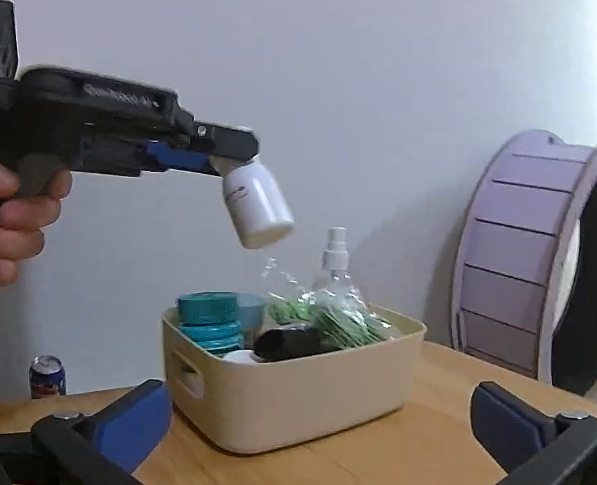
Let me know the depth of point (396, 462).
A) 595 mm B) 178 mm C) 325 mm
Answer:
C
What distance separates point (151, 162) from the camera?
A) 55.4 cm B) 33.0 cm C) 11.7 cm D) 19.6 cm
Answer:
B
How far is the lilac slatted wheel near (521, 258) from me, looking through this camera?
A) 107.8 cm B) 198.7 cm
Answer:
A
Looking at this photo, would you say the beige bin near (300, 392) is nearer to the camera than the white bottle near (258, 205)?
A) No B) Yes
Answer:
A
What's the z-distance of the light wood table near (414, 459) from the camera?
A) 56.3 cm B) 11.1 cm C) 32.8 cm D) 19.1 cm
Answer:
C
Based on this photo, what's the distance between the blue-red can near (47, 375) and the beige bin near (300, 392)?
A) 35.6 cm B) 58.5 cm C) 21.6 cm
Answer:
B
